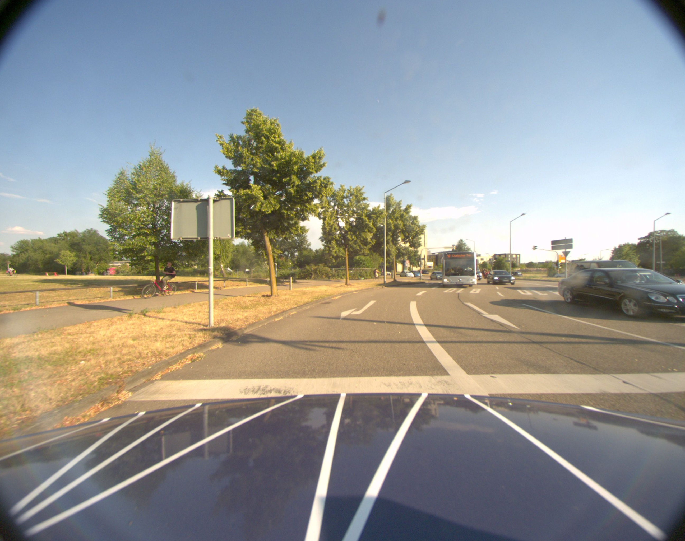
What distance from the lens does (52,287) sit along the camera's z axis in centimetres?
1490

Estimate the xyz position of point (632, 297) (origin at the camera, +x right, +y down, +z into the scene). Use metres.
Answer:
(8.46, 0.70, 7.05)

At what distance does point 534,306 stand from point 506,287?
10.5 metres

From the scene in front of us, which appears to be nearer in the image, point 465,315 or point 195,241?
point 195,241

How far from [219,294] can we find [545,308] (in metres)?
16.6

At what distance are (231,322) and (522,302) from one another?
1201 cm

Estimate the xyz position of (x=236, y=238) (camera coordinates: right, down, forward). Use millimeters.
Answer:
(-5057, -1634, 11374)

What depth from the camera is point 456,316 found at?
8.27 meters

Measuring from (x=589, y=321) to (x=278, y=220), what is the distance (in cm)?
1332

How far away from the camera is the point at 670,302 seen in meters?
6.60

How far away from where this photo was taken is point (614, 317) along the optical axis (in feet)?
24.3

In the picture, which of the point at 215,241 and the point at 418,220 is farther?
the point at 418,220

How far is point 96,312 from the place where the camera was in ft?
29.1

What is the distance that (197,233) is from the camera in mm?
6469

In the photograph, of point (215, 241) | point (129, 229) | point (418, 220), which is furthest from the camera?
point (418, 220)

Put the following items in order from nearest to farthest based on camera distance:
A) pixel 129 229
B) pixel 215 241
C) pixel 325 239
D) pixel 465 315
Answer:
pixel 215 241 → pixel 465 315 → pixel 129 229 → pixel 325 239

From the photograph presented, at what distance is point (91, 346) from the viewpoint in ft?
16.5

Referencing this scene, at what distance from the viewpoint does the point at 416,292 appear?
1663 centimetres

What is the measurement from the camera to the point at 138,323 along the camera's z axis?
24.0 feet

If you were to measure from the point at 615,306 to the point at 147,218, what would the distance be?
20148 mm

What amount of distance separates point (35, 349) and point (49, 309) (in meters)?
6.26

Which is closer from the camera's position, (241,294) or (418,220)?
(241,294)

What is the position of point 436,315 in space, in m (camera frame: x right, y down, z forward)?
(3.23, 1.46, 8.37)
